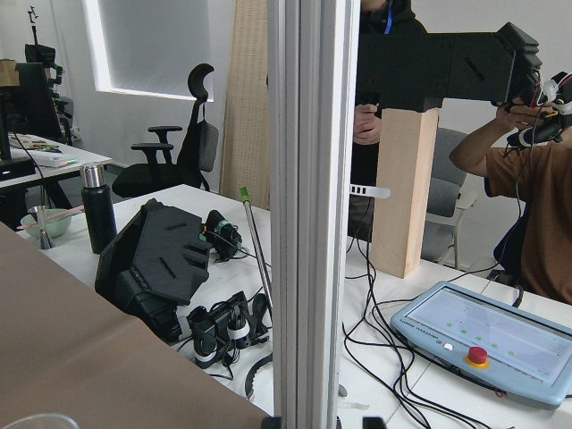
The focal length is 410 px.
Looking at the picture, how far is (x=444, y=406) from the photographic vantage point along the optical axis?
0.648 metres

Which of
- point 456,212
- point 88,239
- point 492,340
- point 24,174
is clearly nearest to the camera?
point 492,340

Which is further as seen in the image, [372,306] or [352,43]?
[372,306]

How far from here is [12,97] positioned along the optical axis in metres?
1.886

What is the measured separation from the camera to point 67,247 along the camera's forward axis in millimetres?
1166

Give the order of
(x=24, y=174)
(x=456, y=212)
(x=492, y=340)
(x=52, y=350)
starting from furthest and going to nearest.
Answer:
(x=456, y=212), (x=24, y=174), (x=492, y=340), (x=52, y=350)

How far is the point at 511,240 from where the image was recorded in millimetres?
1312

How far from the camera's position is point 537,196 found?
1.236 metres

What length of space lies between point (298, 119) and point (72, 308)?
23.86 inches

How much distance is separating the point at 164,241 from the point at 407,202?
21.30 inches

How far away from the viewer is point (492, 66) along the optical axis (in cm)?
74.9

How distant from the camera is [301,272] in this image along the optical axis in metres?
0.353

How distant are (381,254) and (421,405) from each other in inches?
16.92

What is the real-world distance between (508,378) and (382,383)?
198 mm

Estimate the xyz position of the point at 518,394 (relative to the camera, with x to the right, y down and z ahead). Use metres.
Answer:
(0.356, 0.279, 0.633)

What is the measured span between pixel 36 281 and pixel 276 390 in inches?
24.04

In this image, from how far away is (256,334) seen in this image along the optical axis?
0.763m

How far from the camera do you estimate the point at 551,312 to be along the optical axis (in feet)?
2.858

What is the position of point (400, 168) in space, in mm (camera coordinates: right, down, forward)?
(256, -101, 929)

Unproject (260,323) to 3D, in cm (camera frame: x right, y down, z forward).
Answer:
(-5.0, 21.1, 78.5)

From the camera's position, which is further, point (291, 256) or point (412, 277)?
point (412, 277)

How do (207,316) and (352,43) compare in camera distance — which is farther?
(207,316)

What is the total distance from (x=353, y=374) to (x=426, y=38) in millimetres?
645
